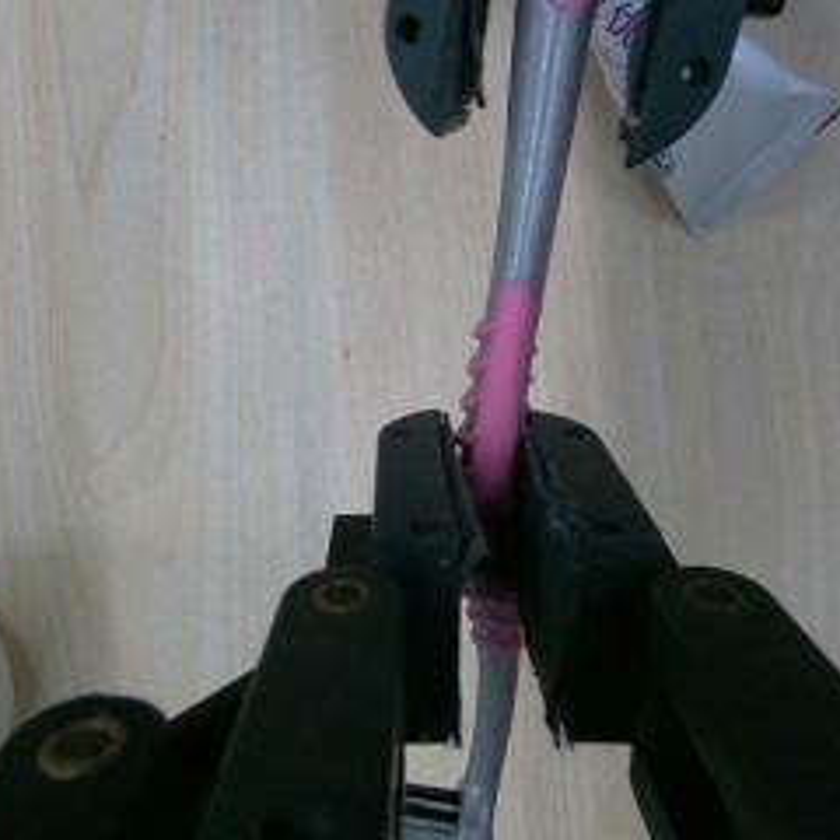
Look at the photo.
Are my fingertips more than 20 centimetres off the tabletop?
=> nope
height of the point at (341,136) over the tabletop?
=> It's 0.0 centimetres up.
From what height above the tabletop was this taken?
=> It's 19.4 centimetres up.
